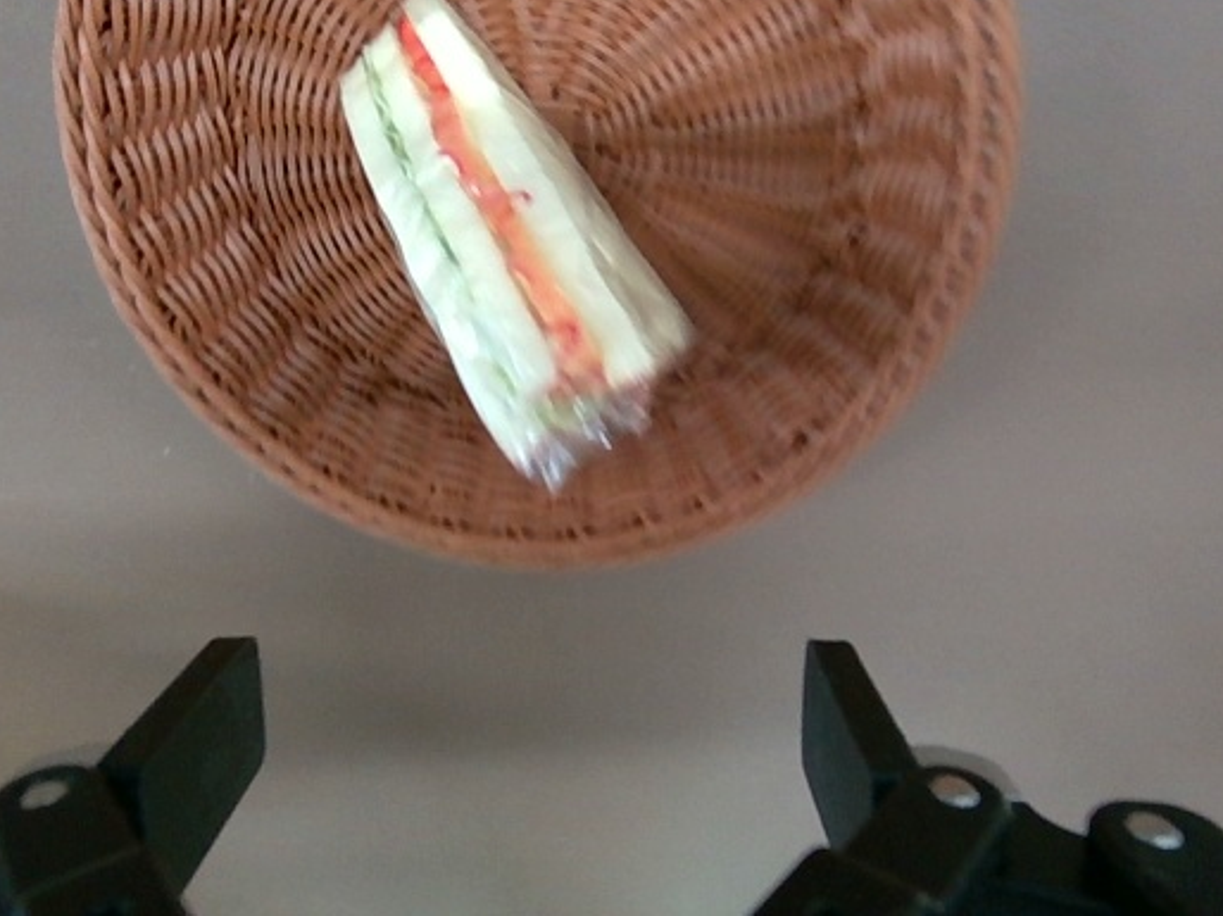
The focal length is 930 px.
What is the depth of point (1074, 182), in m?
0.335
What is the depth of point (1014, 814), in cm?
10.2
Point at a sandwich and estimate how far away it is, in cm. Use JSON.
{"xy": [510, 267], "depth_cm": 24.8}
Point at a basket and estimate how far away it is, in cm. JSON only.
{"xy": [791, 158], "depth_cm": 32.3}
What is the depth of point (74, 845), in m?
0.095
